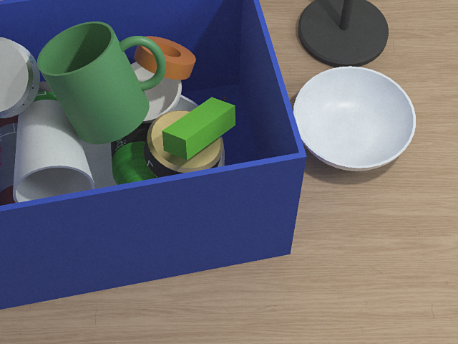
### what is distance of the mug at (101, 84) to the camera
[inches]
About 36.2 in

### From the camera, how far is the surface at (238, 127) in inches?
About 46.2 in

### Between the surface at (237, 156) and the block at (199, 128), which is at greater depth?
The surface at (237, 156)

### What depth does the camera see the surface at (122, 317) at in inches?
About 41.0 in

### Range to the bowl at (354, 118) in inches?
About 46.6 in

